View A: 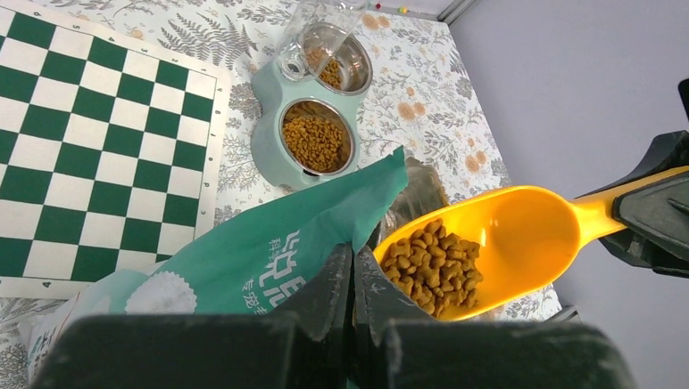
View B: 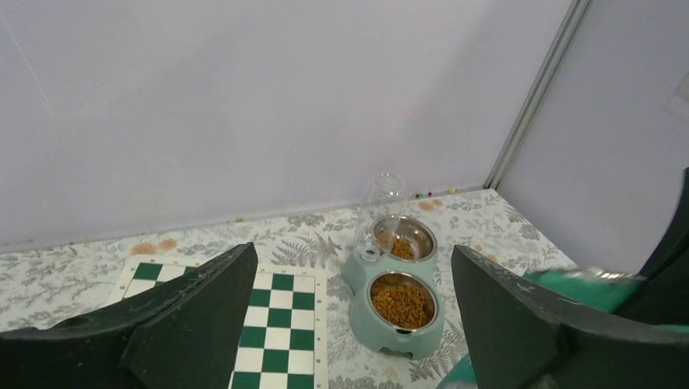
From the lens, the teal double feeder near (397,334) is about 57.1 centimeters away.
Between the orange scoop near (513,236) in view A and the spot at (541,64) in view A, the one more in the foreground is the orange scoop near (513,236) in view A.
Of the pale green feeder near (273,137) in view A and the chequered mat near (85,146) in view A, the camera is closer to the chequered mat.
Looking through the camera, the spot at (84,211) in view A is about 41.7 centimeters away.
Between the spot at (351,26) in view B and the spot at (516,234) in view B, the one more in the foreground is the spot at (351,26) in view B.
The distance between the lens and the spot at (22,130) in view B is 54.3 centimeters.
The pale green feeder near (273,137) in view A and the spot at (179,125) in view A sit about 11.9 centimeters from each other.
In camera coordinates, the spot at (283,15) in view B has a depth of 59.3 centimeters.
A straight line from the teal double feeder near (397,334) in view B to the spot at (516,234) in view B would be 48.7 centimeters long.
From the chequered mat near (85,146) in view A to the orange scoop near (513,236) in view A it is 45.4 centimeters.
